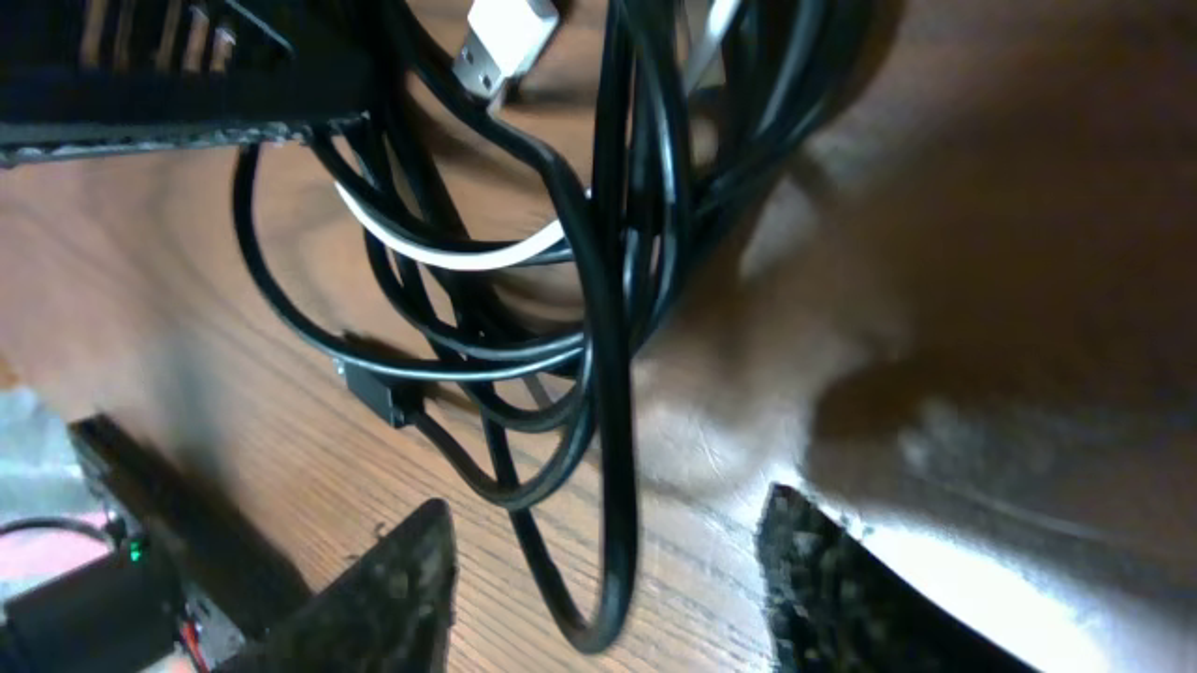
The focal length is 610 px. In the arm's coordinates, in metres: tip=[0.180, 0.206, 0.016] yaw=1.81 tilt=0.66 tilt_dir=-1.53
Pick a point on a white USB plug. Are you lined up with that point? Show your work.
White USB plug: pixel (496, 55)
Spot straight below the gripper: (691, 473)
Offset right in the image ≈ -0.042 m
Offset up in the image ≈ 0.077 m
Image right, in the arm's axes = (cos(yaw), sin(yaw)) = (cos(1.81), sin(1.81)) = (-0.237, 0.972)
Image up, in the arm's axes = (-sin(yaw), cos(yaw)) = (-0.972, -0.237)
Move = offset right × image right + offset up × image up = -0.042 × (-0.237, 0.972) + 0.077 × (-0.972, -0.237) = (-0.065, -0.059) m
Goal = tip + move = (0.180, 0.206) + (-0.065, -0.059) = (0.115, 0.147) m
Length of the move = √((-0.065)² + (-0.059)²) = 0.088 m
Lined up (within 0.02 m)? 0.088 ≥ 0.02, so no
